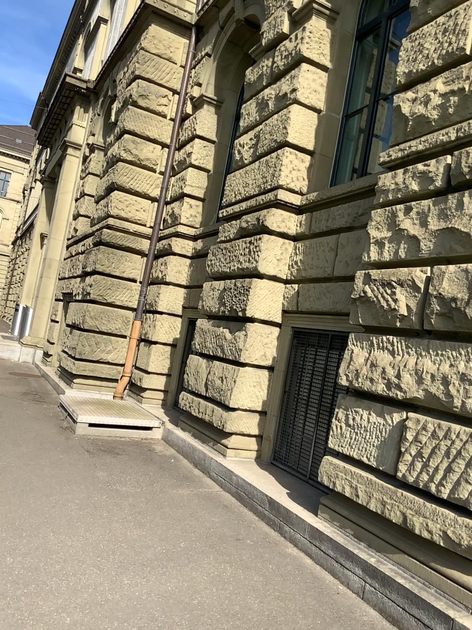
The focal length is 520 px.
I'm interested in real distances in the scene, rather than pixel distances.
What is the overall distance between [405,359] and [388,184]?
1.45m

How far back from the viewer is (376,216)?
165 inches

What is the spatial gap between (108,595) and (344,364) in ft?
7.67

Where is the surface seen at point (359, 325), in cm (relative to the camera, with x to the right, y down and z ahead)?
(99, 13, 419)

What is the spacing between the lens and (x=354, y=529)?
149 inches

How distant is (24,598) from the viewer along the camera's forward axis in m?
2.78

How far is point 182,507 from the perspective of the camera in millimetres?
4473

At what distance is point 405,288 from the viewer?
3791mm

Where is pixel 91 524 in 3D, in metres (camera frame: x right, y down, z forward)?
(-1.05, 1.56, 3.80)

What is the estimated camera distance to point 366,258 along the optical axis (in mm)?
4215

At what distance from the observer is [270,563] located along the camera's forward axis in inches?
146

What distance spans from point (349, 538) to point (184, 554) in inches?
46.4

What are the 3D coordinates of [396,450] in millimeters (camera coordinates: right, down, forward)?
(1088, 962, 3545)

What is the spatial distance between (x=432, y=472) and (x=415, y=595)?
0.72m

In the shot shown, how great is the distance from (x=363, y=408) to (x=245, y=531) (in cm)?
139

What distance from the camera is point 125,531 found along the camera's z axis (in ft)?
12.4

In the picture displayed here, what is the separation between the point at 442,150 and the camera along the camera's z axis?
3771 millimetres
